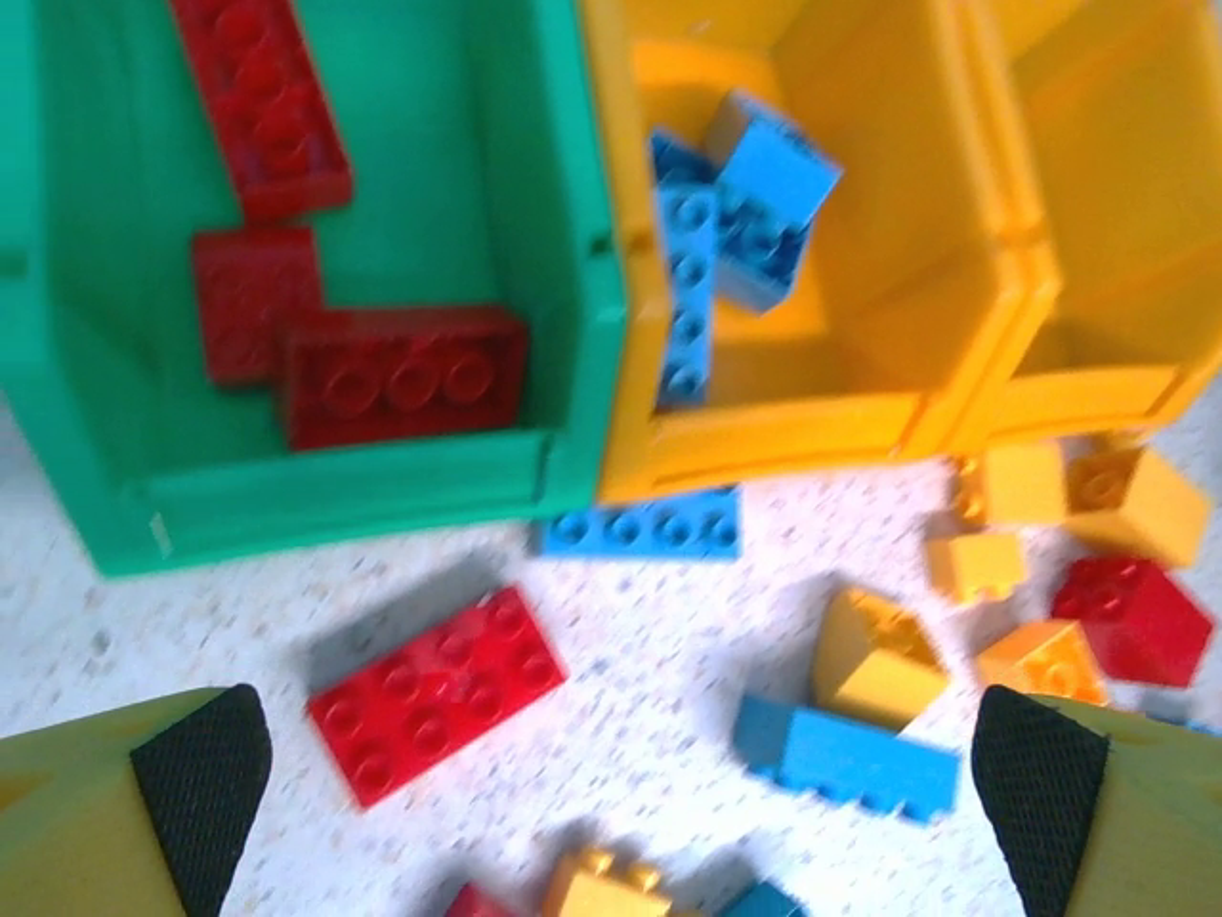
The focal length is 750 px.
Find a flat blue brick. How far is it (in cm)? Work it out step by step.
Location: (642, 522)
Edge pixels: (543, 524), (739, 524)
Size in the image = 739 - 543 = 196 px
Real size ~ 6.2 cm
Distance from the camera = focal length * real size / size in the image = 750 * 6.2 / 196 = 23.7 cm
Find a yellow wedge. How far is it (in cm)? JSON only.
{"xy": [871, 656], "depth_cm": 23.0}
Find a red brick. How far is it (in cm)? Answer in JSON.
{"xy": [436, 692], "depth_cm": 19.7}
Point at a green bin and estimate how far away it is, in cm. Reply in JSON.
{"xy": [342, 501], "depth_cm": 18.0}
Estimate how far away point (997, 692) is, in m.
0.088
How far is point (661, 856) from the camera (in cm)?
22.9
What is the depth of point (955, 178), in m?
0.216
